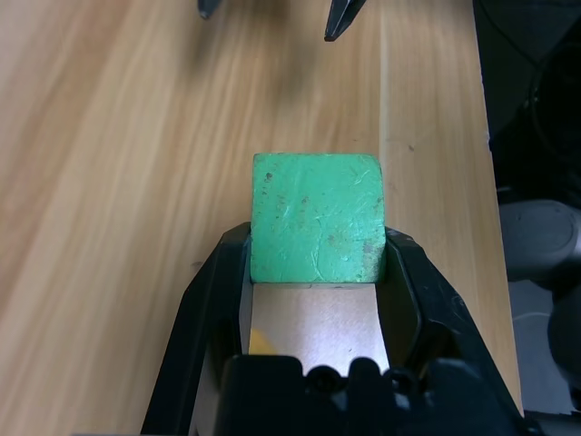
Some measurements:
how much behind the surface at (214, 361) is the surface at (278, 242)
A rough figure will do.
About 0.03 m further away.

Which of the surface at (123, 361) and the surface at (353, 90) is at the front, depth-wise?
It's the surface at (123, 361).

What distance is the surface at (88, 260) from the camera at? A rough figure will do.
Roughly 0.22 m from the viewpoint.

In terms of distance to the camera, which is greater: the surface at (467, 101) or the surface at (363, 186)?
The surface at (467, 101) is the farther one.

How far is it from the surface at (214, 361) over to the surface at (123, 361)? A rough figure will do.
About 0.16 m apart.

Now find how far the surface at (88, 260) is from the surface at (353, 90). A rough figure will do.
About 0.23 m apart.

